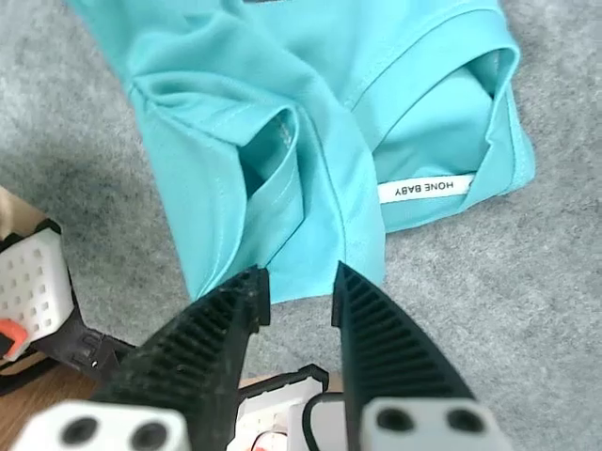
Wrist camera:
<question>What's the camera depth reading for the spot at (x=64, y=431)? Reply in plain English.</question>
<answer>It's roughly 7.3 cm from the lens.</answer>
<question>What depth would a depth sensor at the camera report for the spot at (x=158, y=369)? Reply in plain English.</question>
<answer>That's 9.1 cm.</answer>
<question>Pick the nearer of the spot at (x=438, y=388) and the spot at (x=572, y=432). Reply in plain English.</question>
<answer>The spot at (x=438, y=388), I think.</answer>
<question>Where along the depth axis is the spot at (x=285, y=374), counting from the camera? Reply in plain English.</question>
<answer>About 26.7 cm.</answer>
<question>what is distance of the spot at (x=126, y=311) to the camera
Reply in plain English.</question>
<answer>25.7 cm from the camera.</answer>
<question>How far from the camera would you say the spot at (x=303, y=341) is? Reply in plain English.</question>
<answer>It's roughly 25.9 cm from the lens.</answer>
